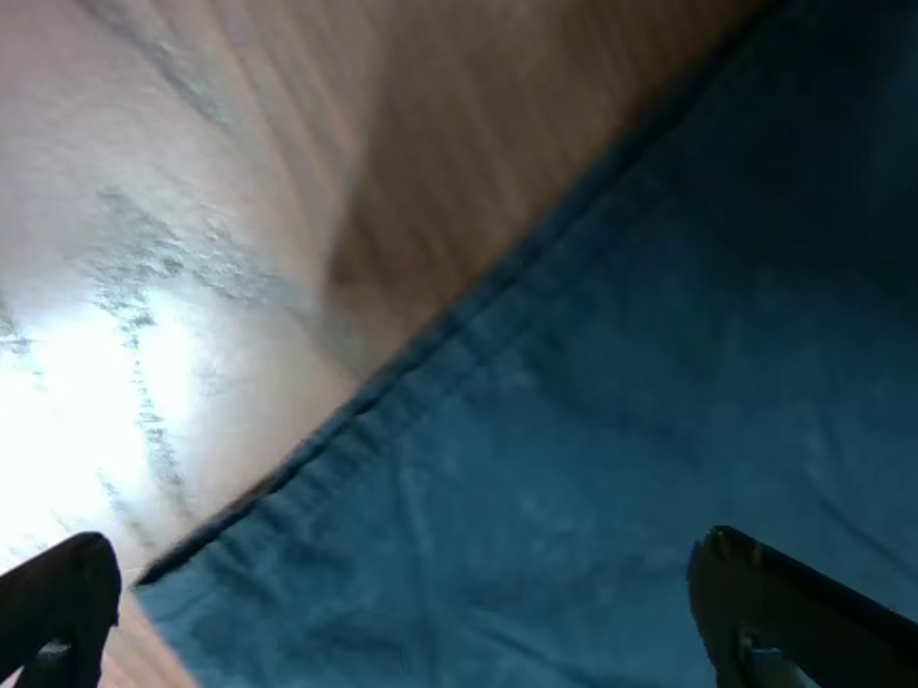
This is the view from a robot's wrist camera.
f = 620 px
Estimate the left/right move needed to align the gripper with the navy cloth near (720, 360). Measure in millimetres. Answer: right by 83 mm
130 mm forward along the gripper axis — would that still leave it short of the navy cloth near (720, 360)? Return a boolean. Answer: false
